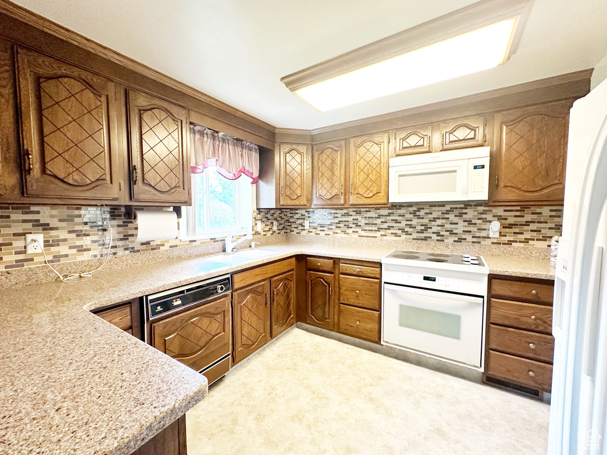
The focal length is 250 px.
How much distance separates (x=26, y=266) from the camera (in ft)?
4.58

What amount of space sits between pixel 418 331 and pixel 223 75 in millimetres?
2474

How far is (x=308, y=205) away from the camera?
2.88m

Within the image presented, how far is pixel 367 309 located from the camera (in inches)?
91.0

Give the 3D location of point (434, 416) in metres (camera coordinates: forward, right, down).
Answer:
(1.56, 0.83, 1.20)

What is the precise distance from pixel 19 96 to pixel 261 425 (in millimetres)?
2146

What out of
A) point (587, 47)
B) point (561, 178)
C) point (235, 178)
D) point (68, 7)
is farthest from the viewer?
point (235, 178)

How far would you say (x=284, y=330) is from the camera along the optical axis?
2.52 m

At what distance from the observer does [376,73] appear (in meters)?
1.53

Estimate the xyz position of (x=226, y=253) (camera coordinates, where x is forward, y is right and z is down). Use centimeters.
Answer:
(249, -78, 26)

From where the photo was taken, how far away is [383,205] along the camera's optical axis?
2465mm

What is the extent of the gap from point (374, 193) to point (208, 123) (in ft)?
5.44

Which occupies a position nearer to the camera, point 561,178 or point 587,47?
point 587,47

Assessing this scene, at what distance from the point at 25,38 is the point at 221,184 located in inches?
62.7

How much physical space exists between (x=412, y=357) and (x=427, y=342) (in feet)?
0.93

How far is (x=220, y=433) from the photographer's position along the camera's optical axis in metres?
1.44

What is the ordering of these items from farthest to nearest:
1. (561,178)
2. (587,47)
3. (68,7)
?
(561,178), (587,47), (68,7)

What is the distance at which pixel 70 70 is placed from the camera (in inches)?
51.8

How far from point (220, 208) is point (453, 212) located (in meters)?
2.35

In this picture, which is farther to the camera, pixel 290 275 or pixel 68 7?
pixel 290 275

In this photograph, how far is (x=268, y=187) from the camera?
284cm

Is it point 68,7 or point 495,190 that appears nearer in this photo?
point 68,7

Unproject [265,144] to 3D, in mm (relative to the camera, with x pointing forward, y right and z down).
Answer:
(2672, -415, -899)
